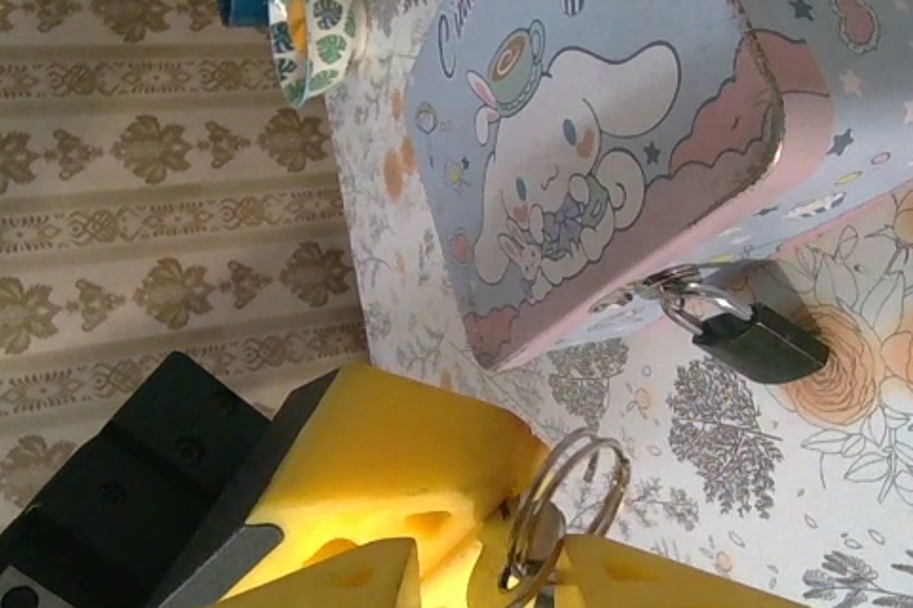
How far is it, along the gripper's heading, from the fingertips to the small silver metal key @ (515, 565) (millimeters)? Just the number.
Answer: 8
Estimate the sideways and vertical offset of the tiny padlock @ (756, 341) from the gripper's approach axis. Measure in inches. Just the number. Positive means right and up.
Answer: [3.3, -1.5]
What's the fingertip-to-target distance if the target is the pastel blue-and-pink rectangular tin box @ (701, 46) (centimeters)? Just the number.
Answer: 12.0
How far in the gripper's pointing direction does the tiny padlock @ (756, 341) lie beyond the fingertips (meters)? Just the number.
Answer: 0.127
